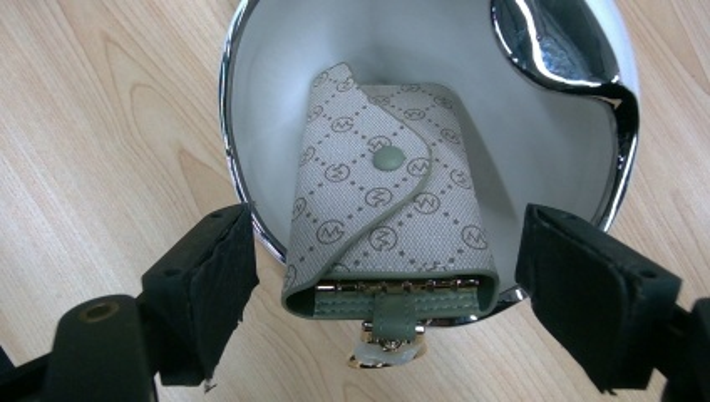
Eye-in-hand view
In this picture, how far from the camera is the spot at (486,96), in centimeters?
14.3cm
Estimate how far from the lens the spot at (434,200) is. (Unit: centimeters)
11.5cm
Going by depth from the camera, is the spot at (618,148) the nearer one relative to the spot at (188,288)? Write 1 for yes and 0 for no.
0
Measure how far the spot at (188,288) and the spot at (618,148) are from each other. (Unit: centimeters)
11.1cm
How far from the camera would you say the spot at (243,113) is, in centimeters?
13.2cm
